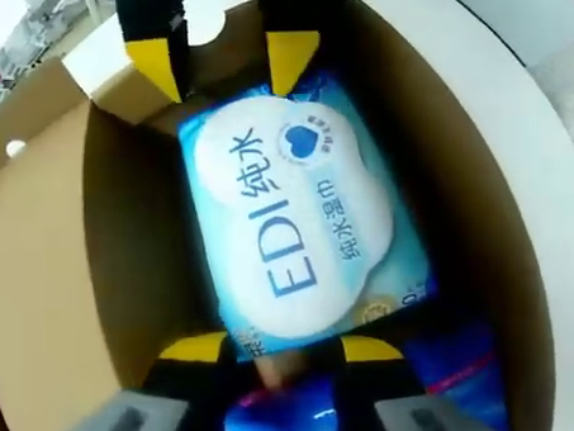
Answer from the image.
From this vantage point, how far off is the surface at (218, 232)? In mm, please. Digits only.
112
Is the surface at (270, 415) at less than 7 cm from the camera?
No
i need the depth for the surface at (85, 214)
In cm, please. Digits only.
9.1
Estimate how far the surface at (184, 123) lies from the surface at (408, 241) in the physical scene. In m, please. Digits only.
0.133
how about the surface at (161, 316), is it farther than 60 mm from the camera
Yes
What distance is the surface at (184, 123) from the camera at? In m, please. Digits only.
0.141
